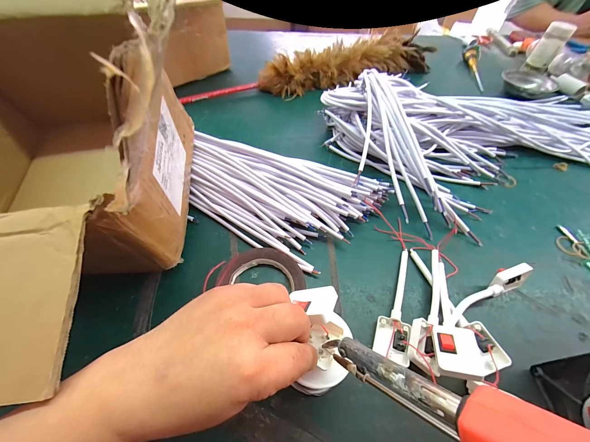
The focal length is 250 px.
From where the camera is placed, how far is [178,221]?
31.5cm

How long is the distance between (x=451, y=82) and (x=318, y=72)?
397 mm

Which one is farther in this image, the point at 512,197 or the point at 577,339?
the point at 512,197

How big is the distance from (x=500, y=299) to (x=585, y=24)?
4.735 ft

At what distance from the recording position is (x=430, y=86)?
2.301ft

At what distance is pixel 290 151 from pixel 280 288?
0.367 m

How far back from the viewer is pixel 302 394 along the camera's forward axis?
25.9 cm

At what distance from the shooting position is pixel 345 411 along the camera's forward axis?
25.2 centimetres

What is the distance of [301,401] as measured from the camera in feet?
0.836

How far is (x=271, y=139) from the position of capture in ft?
1.733

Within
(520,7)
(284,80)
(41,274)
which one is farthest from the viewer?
(520,7)

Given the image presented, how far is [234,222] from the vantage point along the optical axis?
1.244ft

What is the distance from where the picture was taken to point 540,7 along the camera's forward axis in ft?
3.621

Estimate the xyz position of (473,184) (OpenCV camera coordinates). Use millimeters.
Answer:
(321, -65, 456)

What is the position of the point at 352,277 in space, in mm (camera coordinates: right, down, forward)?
(78, 76, 341)

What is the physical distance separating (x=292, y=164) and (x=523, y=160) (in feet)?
1.550

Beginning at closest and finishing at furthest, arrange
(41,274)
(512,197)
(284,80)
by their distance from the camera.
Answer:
1. (41,274)
2. (512,197)
3. (284,80)

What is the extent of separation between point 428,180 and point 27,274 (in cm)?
44.5

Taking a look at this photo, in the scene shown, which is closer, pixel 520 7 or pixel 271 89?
pixel 271 89

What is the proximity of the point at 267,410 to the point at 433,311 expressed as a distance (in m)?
0.212

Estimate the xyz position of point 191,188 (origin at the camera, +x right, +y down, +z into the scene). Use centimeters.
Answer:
(-16.1, -5.1, 39.4)

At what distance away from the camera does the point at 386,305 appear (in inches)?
12.47

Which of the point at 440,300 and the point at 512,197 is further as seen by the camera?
the point at 512,197
